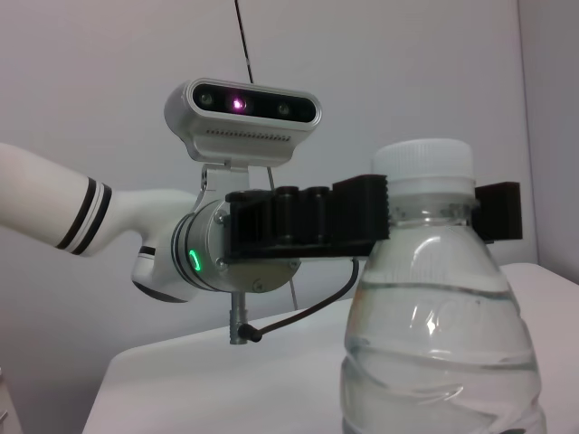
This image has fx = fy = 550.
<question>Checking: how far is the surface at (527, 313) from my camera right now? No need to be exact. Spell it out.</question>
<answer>sixty-four centimetres</answer>
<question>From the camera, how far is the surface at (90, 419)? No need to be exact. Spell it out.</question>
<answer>fifty-nine centimetres</answer>
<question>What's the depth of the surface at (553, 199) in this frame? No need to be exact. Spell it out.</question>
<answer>seventy-three centimetres</answer>
